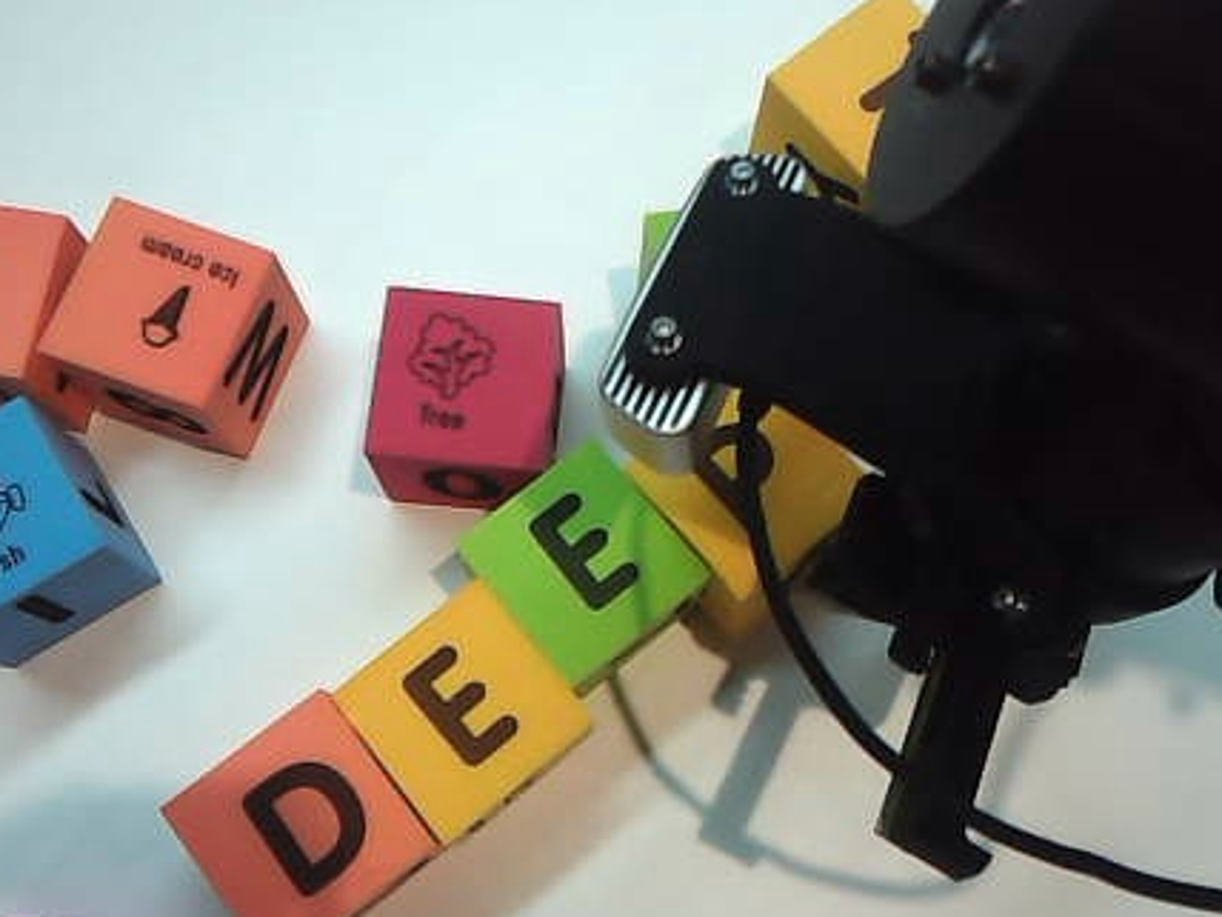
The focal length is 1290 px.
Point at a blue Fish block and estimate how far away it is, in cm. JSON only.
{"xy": [9, 529], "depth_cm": 34.9}
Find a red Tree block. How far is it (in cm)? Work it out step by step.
Pixel: (466, 392)
Edges: (453, 506), (475, 295)
Size in pixels = √((475 − 453)² + (506 − 295)²) = 212 px
Physical size ≈ 6.5 cm
Depth = focal length × physical size / size in pixels = 1290 × 6.5 / 212 = 39.6 cm
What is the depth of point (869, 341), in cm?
26.0
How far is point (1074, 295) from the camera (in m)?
0.179
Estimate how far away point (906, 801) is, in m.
0.250
